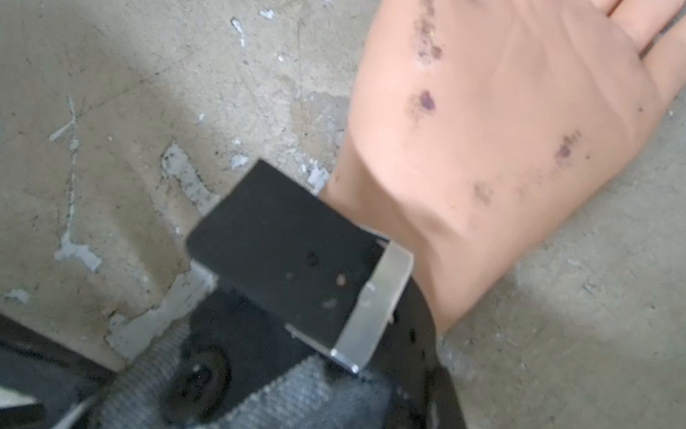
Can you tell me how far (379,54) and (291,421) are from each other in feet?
0.253

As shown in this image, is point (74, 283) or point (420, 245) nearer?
point (420, 245)

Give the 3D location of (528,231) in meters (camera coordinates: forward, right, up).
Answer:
(0.101, 0.047, -0.004)

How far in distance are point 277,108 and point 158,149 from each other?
4.3cm

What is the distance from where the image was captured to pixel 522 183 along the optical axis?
0.320ft

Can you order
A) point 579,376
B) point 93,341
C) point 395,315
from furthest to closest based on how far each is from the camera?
point 93,341, point 579,376, point 395,315

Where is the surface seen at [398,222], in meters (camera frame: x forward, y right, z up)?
(0.099, 0.014, -0.002)

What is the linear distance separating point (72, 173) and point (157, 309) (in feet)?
0.179

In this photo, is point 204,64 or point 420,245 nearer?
point 420,245

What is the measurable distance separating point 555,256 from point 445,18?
0.083 meters

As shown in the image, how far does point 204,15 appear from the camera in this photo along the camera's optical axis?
0.536 ft

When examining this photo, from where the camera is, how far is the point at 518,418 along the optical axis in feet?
0.427

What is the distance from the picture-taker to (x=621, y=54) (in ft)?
0.355

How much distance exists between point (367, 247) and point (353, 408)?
2.8cm

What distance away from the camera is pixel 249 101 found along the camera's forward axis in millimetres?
156

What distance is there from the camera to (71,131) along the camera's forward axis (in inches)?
6.46

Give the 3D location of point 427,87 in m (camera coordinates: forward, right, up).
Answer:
(0.098, 0.021, 0.029)

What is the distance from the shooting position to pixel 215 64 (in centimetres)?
16.0

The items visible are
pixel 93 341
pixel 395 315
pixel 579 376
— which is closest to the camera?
pixel 395 315

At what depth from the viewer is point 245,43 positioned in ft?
0.523

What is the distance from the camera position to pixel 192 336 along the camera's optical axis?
9.5 cm

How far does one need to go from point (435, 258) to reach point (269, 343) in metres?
0.039
